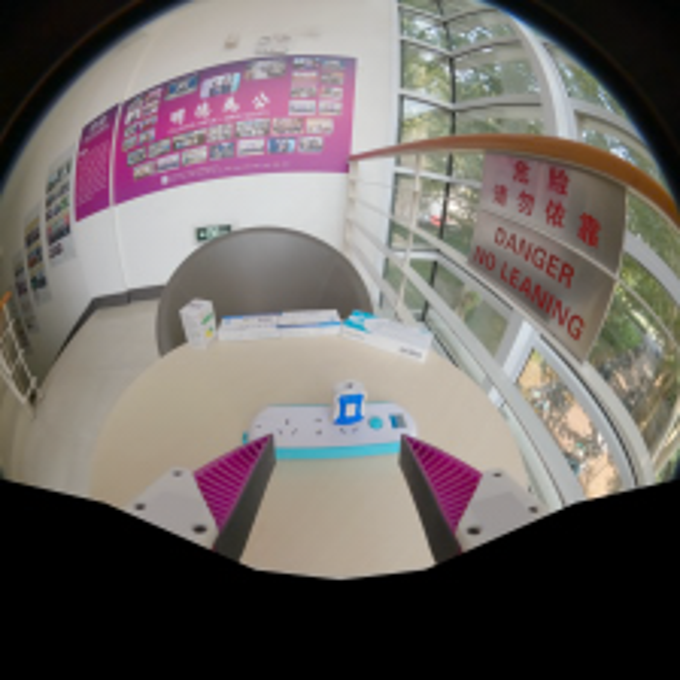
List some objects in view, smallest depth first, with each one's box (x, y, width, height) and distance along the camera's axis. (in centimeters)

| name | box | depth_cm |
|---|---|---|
| white power strip | [249, 404, 167, 54] | 27.6 |
| small white box | [179, 301, 37, 48] | 39.4 |
| flat white box | [340, 310, 91, 51] | 44.5 |
| small white box | [219, 316, 60, 24] | 45.7 |
| small white box | [279, 310, 61, 27] | 47.8 |
| gray chair | [155, 228, 218, 127] | 100.6 |
| green exit sign | [194, 225, 37, 18] | 195.1 |

